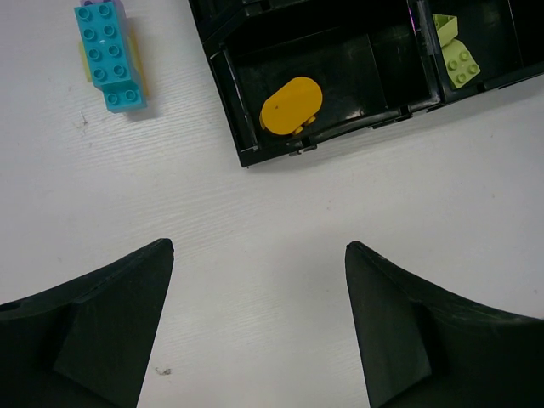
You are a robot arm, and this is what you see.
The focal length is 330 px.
Question: depth from camera for the point at (306, 195)
(Unit: centimetres) Roughly is fine.
Answer: Around 36 cm.

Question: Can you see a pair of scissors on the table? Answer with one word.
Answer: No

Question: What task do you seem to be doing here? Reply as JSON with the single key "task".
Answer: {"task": "sorting toy bricks into the compartments of a black container"}

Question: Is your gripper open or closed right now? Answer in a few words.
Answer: It is open.

